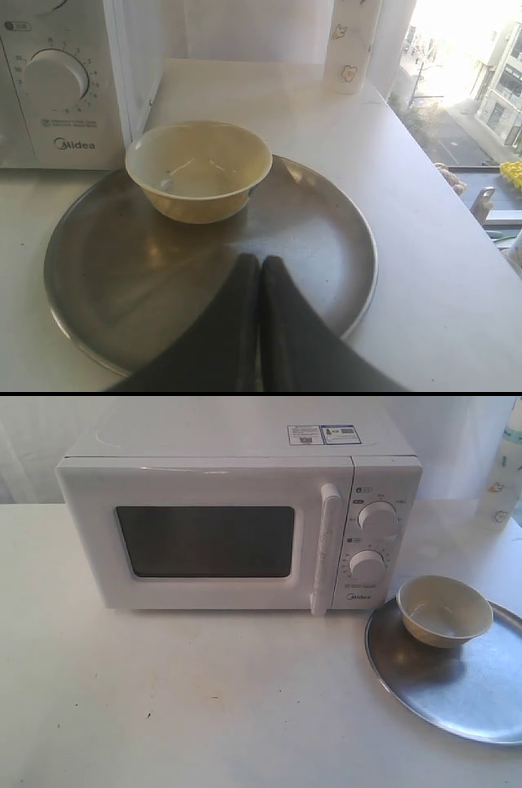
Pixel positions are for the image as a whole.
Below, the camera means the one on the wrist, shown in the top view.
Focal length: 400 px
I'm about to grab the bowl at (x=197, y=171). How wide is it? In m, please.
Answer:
Around 0.122 m.
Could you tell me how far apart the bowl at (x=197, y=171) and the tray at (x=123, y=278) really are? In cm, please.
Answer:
Around 14.2 cm.
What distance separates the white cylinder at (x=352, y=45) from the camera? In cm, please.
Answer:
Around 60.8 cm.
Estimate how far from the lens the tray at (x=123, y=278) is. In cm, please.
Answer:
Around 31.7 cm.
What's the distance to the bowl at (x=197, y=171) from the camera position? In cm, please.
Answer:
Around 42.1 cm.
